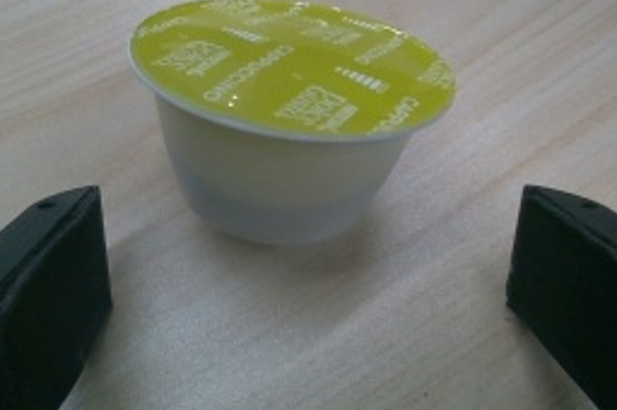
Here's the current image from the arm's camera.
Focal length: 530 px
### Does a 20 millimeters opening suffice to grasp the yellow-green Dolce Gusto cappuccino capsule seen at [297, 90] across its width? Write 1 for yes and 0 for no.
0

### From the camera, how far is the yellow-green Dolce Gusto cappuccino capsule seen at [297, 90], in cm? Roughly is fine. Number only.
8

